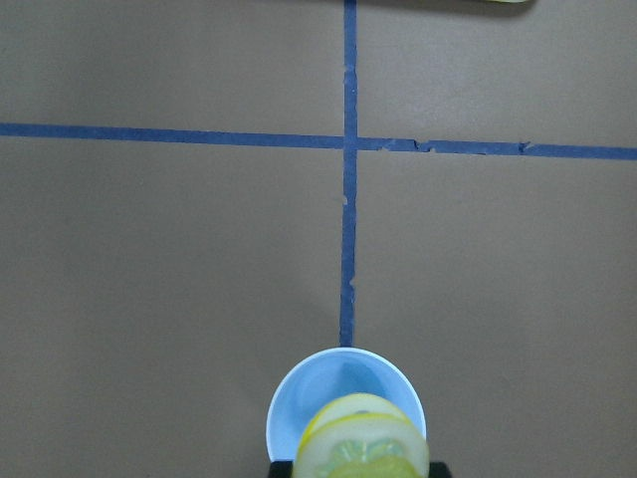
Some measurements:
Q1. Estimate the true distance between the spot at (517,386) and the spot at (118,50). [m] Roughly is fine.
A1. 0.38 m

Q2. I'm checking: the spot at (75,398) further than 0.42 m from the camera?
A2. no

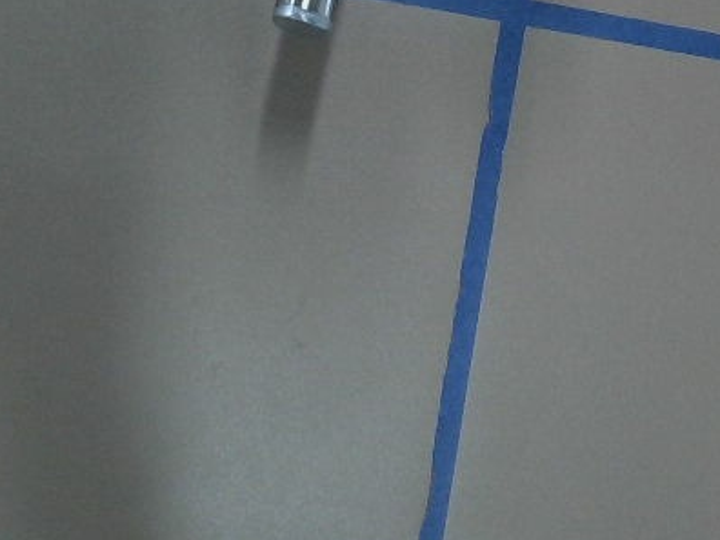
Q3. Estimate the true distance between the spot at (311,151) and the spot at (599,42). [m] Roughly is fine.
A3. 0.12 m

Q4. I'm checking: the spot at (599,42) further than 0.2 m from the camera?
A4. yes

